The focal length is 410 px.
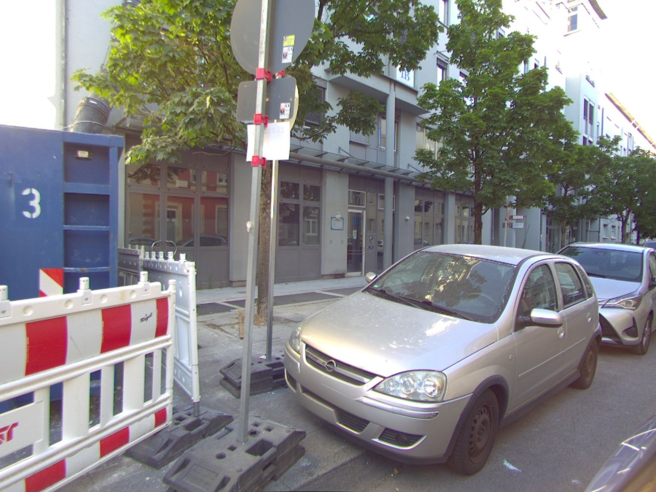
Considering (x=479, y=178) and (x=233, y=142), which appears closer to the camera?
(x=233, y=142)

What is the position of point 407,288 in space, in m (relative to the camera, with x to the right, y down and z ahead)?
(0.80, 0.42, 4.18)

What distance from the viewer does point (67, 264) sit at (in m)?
2.98

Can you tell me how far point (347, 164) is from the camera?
1196 centimetres

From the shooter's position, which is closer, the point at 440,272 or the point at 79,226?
the point at 79,226

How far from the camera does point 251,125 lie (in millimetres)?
2452

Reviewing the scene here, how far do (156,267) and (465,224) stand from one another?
58.5 feet

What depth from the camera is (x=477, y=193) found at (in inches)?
449

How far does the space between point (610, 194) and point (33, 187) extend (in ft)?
105

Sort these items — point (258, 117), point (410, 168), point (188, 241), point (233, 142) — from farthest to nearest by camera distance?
point (410, 168)
point (188, 241)
point (233, 142)
point (258, 117)

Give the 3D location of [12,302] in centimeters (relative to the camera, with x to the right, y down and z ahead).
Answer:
(-220, 38, 273)

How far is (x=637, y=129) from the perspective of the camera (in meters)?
50.7

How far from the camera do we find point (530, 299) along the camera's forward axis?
4.58 meters

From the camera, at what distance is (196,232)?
10.0 m

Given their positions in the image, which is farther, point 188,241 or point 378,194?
point 378,194

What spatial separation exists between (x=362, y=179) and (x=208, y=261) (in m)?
6.56

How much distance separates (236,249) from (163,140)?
569cm

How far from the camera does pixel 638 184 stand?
24519mm

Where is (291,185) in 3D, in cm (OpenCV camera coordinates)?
(-130, -208, 1434)

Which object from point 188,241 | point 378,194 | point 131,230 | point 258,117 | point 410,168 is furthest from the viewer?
point 378,194

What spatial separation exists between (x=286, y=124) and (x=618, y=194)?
1178 inches

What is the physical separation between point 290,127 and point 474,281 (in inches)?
84.9

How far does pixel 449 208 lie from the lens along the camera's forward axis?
61.1 feet
